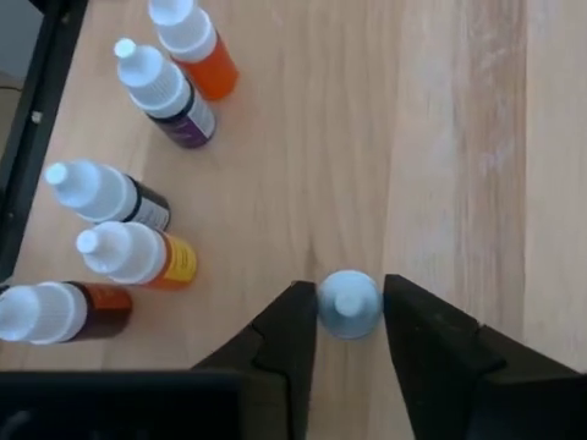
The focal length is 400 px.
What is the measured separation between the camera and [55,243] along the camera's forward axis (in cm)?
15.4

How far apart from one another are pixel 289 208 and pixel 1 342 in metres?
0.116

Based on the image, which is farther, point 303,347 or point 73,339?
point 73,339

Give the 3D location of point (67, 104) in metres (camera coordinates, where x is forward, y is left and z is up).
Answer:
(0.168, 0.094, 0.048)

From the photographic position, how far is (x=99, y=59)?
0.560 feet

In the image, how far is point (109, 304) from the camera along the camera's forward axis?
5.14 inches

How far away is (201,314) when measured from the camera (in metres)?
0.139

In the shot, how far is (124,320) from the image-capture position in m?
0.140

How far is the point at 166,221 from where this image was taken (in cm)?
14.7

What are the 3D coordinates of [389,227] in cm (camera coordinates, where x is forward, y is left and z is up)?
(13.5, -3.3, -0.3)

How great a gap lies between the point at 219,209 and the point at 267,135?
0.109ft

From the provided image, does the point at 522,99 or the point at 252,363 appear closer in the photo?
the point at 252,363

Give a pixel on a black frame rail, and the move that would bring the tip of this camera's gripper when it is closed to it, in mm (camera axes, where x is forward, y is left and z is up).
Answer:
(23, 159), offset (59, 127, 44)

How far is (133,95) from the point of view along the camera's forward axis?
4.81 inches

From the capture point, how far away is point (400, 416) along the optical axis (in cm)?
12.2

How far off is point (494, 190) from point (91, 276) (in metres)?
0.149

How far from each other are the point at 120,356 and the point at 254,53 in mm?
125
